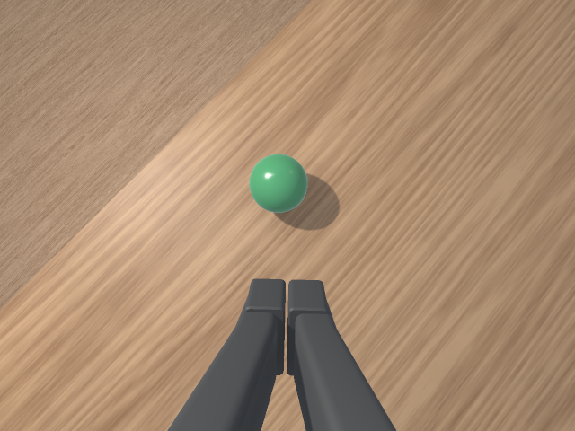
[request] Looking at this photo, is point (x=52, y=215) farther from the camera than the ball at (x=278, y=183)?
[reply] yes
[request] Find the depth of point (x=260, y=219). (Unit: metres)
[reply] around 0.406 m
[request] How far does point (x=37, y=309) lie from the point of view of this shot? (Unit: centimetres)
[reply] around 39.7 cm
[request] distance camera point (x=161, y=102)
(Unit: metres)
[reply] around 1.167 m
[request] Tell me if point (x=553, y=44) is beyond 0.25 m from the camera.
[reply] yes
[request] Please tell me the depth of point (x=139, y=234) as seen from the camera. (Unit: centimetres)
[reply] around 40.9 cm
